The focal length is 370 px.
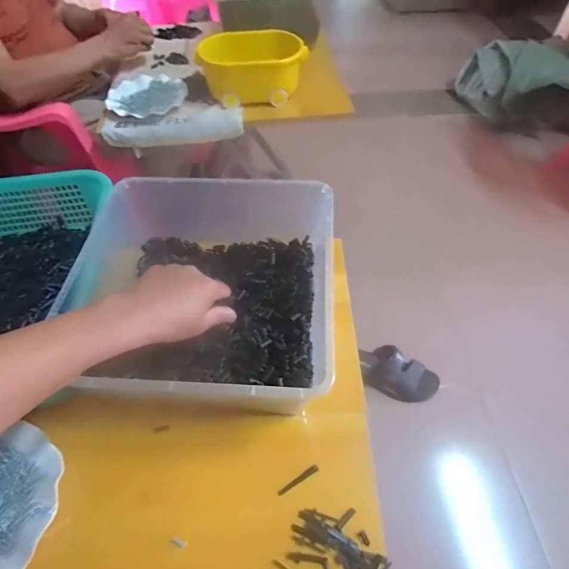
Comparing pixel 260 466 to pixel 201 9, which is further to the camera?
pixel 201 9

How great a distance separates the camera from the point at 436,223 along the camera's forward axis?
1.440 metres

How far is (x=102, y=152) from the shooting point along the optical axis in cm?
100.9

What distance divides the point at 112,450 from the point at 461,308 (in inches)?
50.40

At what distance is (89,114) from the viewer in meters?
0.988

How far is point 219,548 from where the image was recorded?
38.2 cm

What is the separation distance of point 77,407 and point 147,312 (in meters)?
0.210

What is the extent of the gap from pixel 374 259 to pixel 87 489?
1271 millimetres

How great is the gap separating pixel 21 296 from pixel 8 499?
27.7 cm

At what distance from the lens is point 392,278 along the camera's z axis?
1.476 metres

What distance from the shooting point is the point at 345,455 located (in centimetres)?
42.6

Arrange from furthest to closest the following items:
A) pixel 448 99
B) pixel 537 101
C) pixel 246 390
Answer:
pixel 448 99 → pixel 537 101 → pixel 246 390

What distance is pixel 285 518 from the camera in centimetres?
39.6

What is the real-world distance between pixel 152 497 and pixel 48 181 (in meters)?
0.505

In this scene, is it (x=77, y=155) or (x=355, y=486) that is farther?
(x=77, y=155)

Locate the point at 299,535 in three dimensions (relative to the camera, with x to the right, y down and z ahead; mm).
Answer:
(16, 264, 388)

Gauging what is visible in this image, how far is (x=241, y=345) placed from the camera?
0.475 metres

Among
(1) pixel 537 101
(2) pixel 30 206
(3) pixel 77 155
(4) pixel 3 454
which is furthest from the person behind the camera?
(1) pixel 537 101

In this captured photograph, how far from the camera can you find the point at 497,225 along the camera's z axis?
54.54 inches

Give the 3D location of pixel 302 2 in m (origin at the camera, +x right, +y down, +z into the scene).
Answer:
(0.046, -0.742, 0.972)

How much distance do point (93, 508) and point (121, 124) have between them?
76.2cm

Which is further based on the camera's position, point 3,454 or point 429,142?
point 429,142

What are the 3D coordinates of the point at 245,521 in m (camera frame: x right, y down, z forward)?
(-0.042, 0.253, 0.395)
